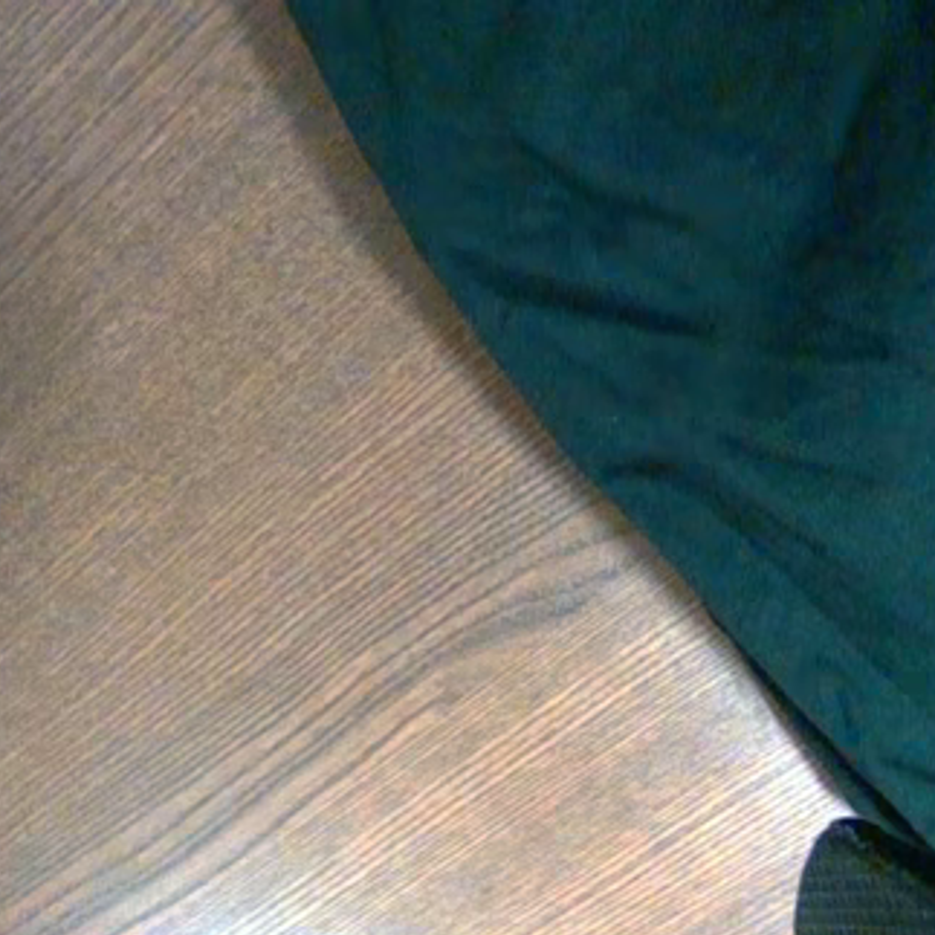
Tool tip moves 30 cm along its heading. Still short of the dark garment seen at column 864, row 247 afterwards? No
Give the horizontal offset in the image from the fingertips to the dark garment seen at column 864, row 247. 12.6 cm to the right
